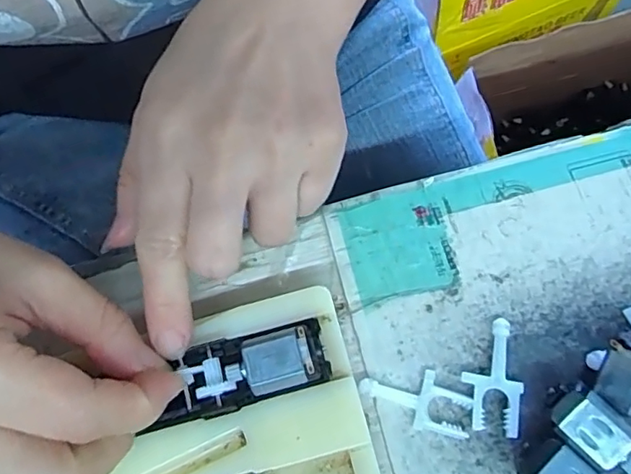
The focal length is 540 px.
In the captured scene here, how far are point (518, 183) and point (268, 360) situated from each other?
0.412ft

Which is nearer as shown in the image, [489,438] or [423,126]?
[489,438]

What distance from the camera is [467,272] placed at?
0.214 metres

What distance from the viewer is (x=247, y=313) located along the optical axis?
0.197 metres

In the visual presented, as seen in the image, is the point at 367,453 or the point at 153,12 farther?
the point at 153,12

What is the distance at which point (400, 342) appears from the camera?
209 millimetres

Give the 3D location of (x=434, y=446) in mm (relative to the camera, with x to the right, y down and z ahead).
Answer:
(44, 77, 198)

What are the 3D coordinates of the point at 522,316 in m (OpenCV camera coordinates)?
(0.080, 0.031, 0.209)

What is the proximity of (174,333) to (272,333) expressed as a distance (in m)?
0.034

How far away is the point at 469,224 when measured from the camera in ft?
0.723

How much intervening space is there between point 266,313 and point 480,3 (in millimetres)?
568

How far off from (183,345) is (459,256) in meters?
0.112

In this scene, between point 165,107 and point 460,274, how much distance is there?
0.127 meters

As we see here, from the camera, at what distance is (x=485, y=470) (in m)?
0.194

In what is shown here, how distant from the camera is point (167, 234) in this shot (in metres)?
0.176

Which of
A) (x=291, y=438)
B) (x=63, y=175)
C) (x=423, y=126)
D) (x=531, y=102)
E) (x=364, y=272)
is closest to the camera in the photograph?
(x=291, y=438)

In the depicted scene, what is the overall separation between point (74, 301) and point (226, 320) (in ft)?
0.169

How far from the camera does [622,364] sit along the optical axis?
7.10 inches

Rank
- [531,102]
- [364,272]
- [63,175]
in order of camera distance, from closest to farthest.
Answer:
[364,272] → [63,175] → [531,102]

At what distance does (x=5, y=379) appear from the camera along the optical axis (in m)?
0.137

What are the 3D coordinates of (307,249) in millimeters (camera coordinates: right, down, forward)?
(-3, 5, 224)

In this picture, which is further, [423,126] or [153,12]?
[423,126]

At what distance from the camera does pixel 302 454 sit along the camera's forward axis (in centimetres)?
18.0
